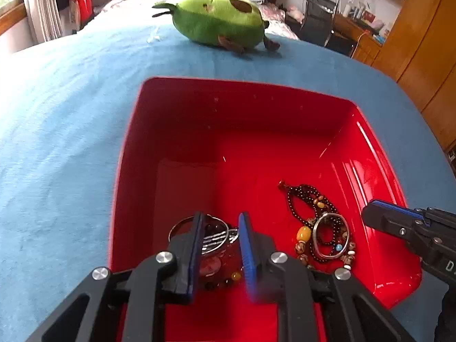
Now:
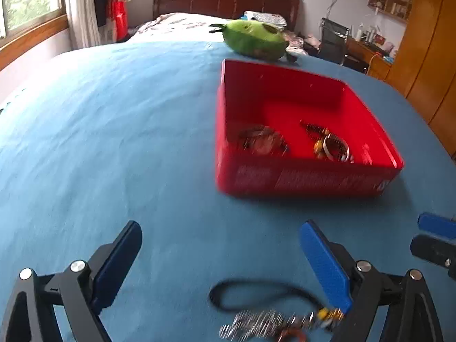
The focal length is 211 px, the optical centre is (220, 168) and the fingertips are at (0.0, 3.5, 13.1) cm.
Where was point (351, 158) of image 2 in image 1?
[350, 245]
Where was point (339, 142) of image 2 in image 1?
[336, 222]
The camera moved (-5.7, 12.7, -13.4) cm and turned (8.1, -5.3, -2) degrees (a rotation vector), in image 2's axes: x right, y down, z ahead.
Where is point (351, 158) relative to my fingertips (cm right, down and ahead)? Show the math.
Match in image 1: (350, 245)
Lens distortion: too large to triangulate
Depth ~ 28.9 cm
Right of the camera ~ 20.8 cm
Down from the camera ~ -1.6 cm
From the fingertips = (right, down, depth) - fingertips = (20.8, -1.6, 28.9) - (0.0, 3.5, 13.1) = (20.8, -5.1, 15.8) cm
Between the fingers? no
